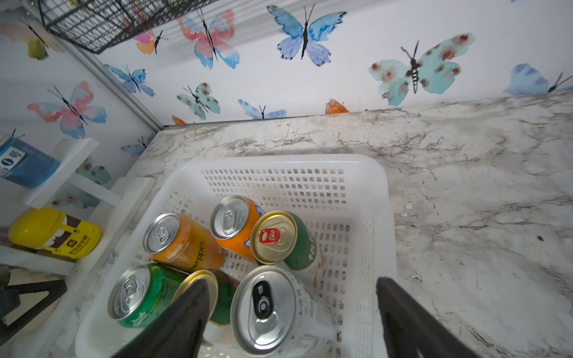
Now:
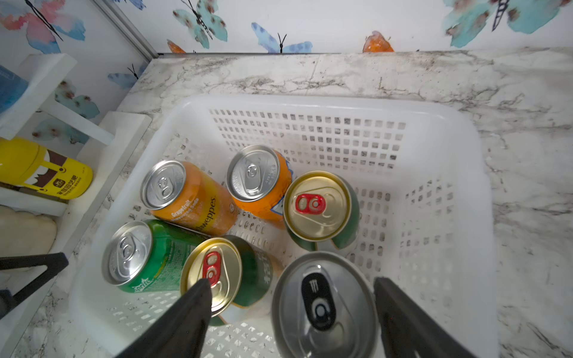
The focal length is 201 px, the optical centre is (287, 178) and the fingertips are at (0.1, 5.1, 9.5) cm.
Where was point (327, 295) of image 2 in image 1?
[268, 294]
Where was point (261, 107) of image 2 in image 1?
[240, 166]
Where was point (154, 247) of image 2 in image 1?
[151, 285]
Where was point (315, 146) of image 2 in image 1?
[285, 192]
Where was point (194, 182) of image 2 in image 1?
[186, 229]
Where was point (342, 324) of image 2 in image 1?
[276, 313]
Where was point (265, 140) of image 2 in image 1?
[246, 190]
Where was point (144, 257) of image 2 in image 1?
[143, 293]
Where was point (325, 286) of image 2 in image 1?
[267, 288]
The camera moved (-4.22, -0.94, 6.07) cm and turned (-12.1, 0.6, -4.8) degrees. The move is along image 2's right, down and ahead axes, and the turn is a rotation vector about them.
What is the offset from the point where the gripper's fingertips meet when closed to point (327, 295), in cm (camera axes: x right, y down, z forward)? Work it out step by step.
Match in image 1: (268, 294)
Lens distortion: small
Without the rotation = (268, 294) rotated by (12.1, -0.6, 4.8) degrees = (261, 241)
Disparity in x = 261 - 327 = -66 px
Pixels from centre = 261 - 287 = -26 px
Depth = (focal length * move right - pixels from centre * move ahead) / disparity = (201 * (-4.22) - (-26) * 6.07) / (-66) = (-848.22 - (-157.82)) / (-66) = -690.4 / (-66) = 10.5 cm
Right of the camera ≈ 2.1 cm
Down from the camera ≈ 5.8 cm
Offset = (right, down, depth) - fingertips = (2.1, 5.8, 10.5) - (0.1, 5.1, 9.5) = (2.0, 0.7, 1.0) cm
Would closing now pinch that exact spot? maybe
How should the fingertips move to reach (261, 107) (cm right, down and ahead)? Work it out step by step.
Match in image 1: (240, 166)
Lens distortion: small
Without the rotation = (240, 166) rotated by (12.1, -0.6, 4.8) degrees = (239, 118)
Disparity in x = 239 - 261 = -22 px
Pixels from centre = 239 - 287 = -48 px
Depth = (focal length * move right - pixels from centre * move ahead) / disparity = (201 * (-4.22) - (-48) * 6.07) / (-22) = (-848.22 - (-291.36)) / (-22) = -556.86 / (-22) = 25.3 cm
Right of the camera ≈ -3.3 cm
Down from the camera ≈ -8.3 cm
Offset = (right, down, depth) - fingertips = (-3.3, -8.3, 25.3) - (0.1, 5.1, 9.5) = (-3.4, -13.4, 15.8) cm
Would closing now pinch that exact spot? no
